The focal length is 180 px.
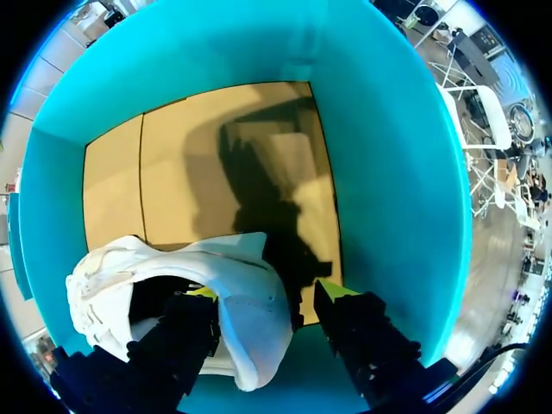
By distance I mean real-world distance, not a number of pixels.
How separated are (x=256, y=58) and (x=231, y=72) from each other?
0.102 feet

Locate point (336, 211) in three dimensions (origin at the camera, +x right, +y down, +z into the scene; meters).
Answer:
(0.061, 0.001, 0.173)

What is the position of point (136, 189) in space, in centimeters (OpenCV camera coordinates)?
(-16.1, -2.6, 16.7)

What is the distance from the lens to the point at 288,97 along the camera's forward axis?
172mm

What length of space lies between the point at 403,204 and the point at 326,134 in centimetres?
11.6

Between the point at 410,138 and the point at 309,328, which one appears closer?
the point at 410,138

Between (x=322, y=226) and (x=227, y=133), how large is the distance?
134 millimetres

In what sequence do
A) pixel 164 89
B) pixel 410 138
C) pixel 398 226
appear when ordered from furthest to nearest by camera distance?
pixel 164 89, pixel 398 226, pixel 410 138

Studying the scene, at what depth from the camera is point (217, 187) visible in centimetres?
17.0

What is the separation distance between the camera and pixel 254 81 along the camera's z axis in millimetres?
167

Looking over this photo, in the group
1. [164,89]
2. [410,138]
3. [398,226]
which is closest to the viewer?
[410,138]

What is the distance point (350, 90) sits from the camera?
0.10 meters

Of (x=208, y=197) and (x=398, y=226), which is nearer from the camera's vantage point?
(x=398, y=226)

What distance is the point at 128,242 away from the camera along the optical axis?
6.08 inches

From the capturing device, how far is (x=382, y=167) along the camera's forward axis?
0.09m

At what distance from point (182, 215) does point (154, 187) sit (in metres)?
0.05

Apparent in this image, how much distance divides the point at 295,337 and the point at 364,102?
0.21 m

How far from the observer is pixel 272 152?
17.2cm

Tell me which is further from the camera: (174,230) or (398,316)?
(174,230)

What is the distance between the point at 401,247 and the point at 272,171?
0.13m

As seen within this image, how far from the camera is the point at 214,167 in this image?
6.70 inches

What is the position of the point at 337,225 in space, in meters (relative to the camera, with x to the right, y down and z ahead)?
(0.062, 0.014, 0.173)

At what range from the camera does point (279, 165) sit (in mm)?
172
